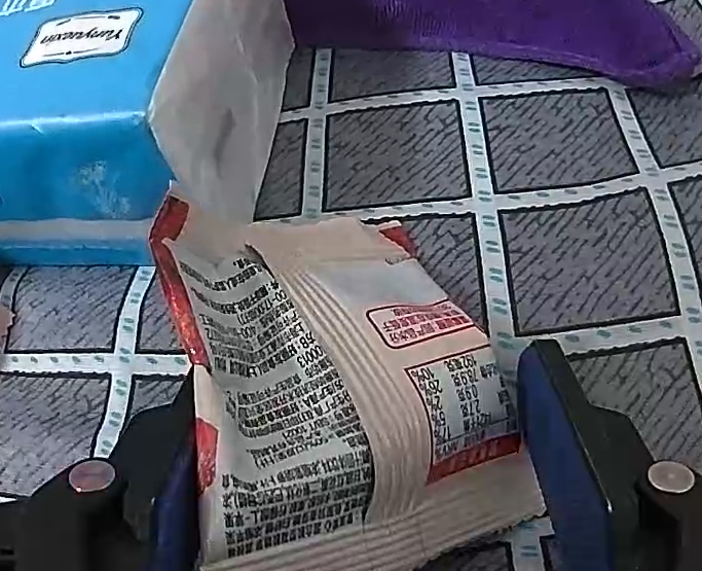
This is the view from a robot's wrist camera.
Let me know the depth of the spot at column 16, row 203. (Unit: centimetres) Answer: about 13.1cm
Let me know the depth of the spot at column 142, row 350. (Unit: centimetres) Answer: about 14.1cm
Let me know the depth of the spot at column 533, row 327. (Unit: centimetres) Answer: about 12.7cm
